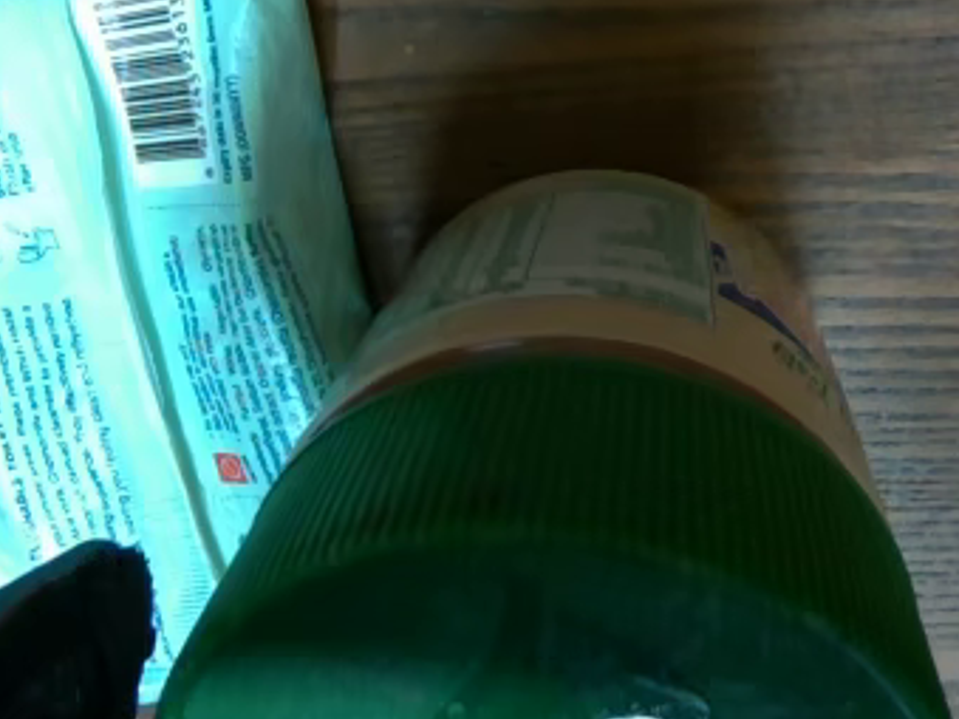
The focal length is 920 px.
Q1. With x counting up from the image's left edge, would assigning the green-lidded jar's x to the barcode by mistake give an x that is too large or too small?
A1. Too large.

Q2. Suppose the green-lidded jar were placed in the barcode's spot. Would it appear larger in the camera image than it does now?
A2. No.

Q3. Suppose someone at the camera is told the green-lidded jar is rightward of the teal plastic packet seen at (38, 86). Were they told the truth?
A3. Yes.

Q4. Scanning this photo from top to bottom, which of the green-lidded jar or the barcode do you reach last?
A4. The green-lidded jar.

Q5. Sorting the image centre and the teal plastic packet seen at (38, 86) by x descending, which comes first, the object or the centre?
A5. The centre.

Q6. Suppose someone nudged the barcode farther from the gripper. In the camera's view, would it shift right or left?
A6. Left.

